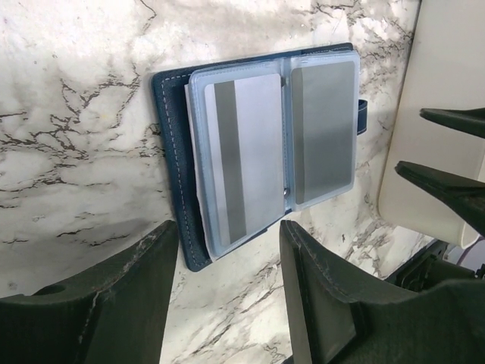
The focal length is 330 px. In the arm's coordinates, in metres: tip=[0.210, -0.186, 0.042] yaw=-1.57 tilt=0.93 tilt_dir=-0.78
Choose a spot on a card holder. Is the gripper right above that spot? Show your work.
Card holder: pixel (275, 106)
Where the gripper would land: (202, 215)
Offset right in the picture: about 0.048 m
Offset up in the picture: about 0.052 m
Picture right, in the arm's axes = (cos(yaw), sin(yaw)) = (cos(-1.57), sin(-1.57)) = (0.001, -1.000)
Picture up, in the arm's axes = (-sin(yaw), cos(yaw)) = (1.000, 0.001)
Move = offset right * picture right + offset up * picture up = 0.048 * (0.001, -1.000) + 0.052 * (1.000, 0.001) = (0.052, -0.048) m
Goal = tip + move = (0.210, -0.186) + (0.052, -0.048) = (0.262, -0.234) m
Length of the move = sqrt(0.052^2 + (-0.048)^2) = 0.071 m
Lined up (within 0.02 m)? 0.071 >= 0.02, so no
